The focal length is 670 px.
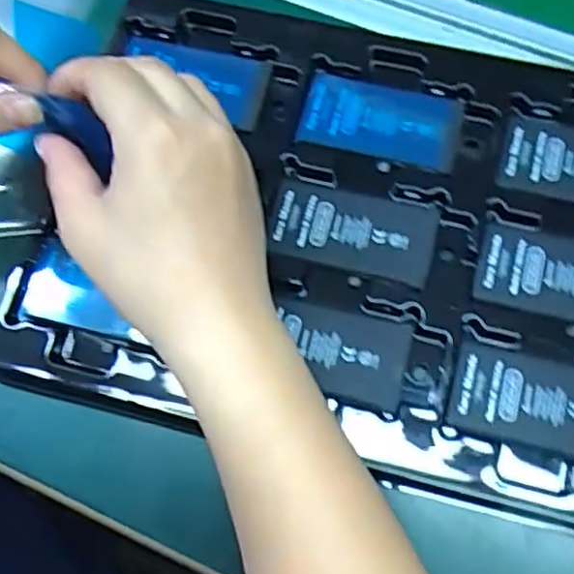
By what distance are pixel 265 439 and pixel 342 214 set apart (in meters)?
0.140

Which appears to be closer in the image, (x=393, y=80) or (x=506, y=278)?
(x=506, y=278)

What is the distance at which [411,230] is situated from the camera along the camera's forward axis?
0.337 m

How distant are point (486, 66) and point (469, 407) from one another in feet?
0.594

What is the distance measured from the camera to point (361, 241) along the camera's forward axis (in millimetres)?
340

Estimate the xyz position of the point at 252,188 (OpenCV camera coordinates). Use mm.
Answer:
(-15, -43, 291)

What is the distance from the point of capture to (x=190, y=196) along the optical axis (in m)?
0.247

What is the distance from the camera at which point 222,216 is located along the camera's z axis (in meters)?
0.259

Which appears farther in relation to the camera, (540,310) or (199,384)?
(540,310)

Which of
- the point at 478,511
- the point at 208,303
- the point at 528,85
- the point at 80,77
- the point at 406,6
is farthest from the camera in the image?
the point at 406,6

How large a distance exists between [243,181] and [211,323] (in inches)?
2.66

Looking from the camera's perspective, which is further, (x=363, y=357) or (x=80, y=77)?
(x=363, y=357)

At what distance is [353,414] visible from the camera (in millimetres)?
316

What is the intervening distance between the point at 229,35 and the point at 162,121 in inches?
6.32

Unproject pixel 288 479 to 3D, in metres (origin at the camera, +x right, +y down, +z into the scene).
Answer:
(0.001, 0.070, 0.249)

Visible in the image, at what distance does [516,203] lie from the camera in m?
0.334

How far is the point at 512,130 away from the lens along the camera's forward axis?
0.345 meters

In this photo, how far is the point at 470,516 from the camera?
0.975 ft

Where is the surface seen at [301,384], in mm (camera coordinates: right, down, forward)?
(6, 39, 267)

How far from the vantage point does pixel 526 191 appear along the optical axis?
337 millimetres

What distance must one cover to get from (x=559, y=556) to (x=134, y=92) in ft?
0.862

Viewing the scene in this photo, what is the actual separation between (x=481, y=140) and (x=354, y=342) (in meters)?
0.127

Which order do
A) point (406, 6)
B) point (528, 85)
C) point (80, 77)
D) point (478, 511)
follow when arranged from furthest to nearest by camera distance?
point (406, 6) → point (528, 85) → point (478, 511) → point (80, 77)
